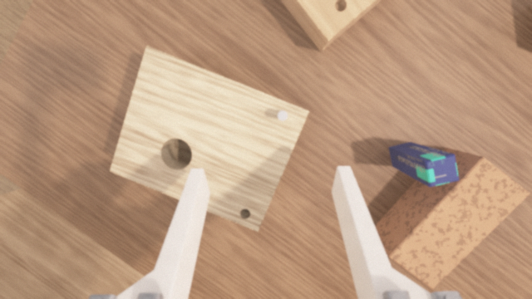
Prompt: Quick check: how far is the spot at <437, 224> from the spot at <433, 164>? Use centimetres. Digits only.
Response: 5

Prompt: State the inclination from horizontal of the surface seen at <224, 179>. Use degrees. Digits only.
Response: 0

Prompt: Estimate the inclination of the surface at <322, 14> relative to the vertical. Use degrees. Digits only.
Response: 90

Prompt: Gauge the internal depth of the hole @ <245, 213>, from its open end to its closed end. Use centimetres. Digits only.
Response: 1

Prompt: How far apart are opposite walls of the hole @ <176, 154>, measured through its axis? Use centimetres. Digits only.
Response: 2

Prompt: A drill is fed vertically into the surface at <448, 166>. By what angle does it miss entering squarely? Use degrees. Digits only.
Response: 0

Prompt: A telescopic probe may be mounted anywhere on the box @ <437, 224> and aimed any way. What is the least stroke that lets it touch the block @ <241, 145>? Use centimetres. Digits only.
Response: 10

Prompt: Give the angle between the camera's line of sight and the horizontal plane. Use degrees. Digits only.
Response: 80

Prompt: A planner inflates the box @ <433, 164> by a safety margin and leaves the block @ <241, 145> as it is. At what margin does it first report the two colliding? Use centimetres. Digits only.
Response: 8

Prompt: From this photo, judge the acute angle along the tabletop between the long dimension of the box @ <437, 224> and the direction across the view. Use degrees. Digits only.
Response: 54

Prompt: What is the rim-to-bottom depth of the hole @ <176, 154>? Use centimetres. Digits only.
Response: 3

